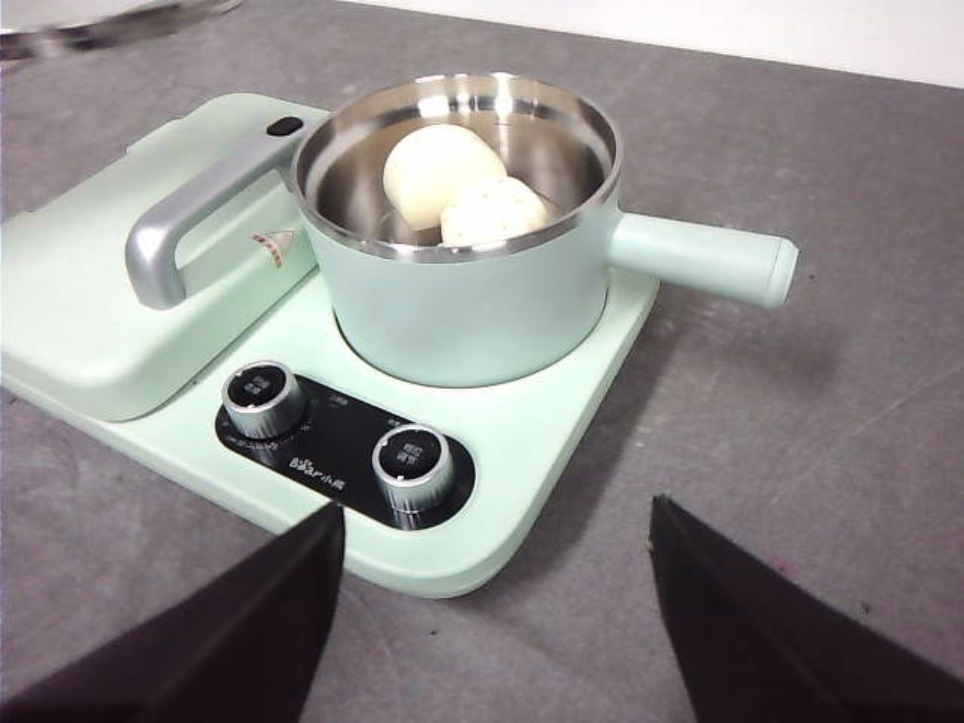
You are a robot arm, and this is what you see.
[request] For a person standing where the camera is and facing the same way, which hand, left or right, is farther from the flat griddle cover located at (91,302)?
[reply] right
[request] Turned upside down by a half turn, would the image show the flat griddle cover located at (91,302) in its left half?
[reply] no
